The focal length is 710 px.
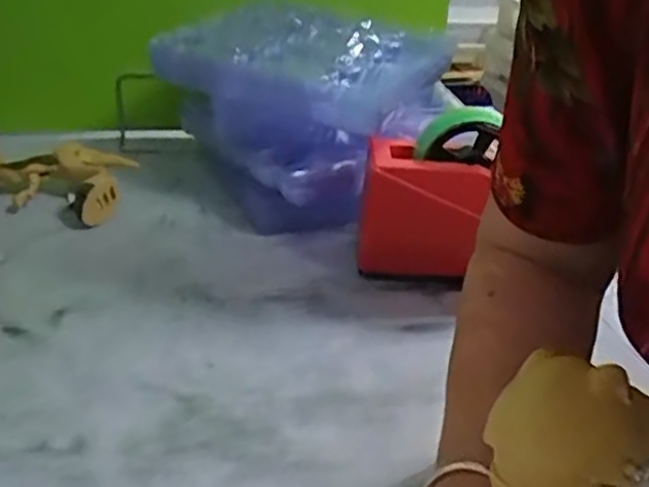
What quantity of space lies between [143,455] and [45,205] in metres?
0.334

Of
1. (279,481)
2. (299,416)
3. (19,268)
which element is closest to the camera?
(279,481)

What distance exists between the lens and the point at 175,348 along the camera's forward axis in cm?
48.2

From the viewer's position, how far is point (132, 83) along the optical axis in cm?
76.5

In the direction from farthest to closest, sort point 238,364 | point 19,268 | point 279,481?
point 19,268 → point 238,364 → point 279,481

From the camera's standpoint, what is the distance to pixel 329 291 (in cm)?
56.1

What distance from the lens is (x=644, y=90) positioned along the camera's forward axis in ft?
0.812

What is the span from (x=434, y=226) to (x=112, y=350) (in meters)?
0.264

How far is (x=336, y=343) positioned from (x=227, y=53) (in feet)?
0.867

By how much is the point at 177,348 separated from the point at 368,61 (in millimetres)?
310

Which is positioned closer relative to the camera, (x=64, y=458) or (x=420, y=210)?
(x=64, y=458)

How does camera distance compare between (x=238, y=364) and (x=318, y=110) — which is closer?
(x=238, y=364)

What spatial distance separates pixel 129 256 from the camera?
58.3 cm

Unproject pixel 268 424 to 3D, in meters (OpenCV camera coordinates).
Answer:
(-0.034, 0.109, 0.421)

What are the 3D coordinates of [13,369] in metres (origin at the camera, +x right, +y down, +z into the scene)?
(-0.198, 0.081, 0.448)

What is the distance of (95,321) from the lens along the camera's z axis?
502 millimetres

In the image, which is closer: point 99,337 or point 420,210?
point 99,337

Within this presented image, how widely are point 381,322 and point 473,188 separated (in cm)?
12.7

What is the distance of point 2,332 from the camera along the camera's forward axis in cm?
48.2

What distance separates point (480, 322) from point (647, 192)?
4.62 inches

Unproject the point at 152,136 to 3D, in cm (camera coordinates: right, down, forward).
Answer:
(-19.7, -12.2, 80.5)

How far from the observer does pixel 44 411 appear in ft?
1.389

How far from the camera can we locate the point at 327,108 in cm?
56.2
